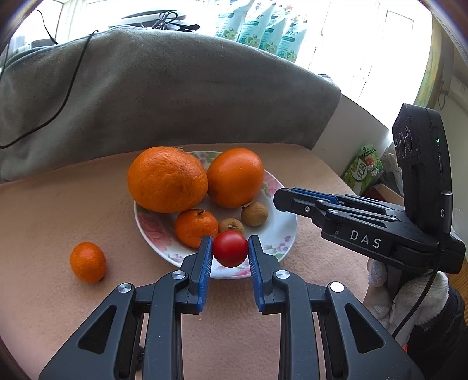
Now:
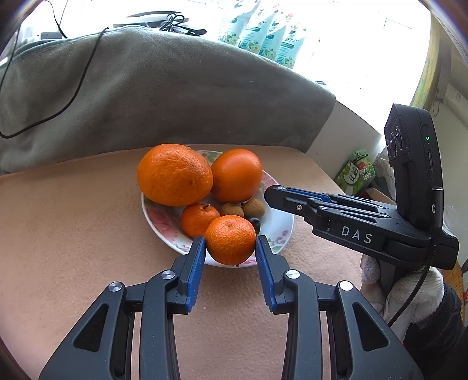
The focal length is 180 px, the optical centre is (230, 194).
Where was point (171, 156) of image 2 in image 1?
[159, 160]
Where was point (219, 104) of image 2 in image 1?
[217, 101]
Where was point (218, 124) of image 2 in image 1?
[217, 123]
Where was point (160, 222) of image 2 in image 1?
[153, 230]
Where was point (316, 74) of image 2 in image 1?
[320, 68]
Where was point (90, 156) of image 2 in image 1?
[86, 162]
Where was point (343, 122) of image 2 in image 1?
[349, 116]
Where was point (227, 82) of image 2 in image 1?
[223, 78]
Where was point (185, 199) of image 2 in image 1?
[177, 206]
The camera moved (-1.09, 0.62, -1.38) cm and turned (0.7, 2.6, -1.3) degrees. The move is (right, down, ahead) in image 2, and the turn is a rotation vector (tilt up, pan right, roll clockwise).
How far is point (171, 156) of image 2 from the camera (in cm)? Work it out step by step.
Match in image 1: (159, 160)
Lens distortion: too large to triangulate
Estimated depth ≈ 14.1 cm
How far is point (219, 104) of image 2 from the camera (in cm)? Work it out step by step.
Match in image 1: (217, 101)
Lens distortion: too large to triangulate
Estimated depth ≈ 25.1 cm
